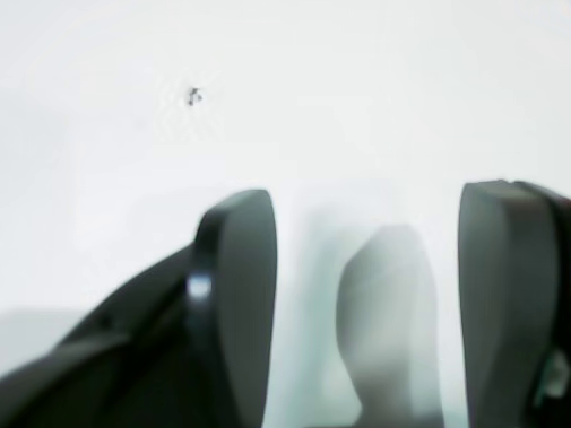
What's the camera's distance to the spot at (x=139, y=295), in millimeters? 90
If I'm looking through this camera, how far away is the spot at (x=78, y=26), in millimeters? 128
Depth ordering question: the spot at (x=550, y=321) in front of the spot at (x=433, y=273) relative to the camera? yes
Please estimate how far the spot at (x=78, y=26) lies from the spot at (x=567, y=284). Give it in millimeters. 102
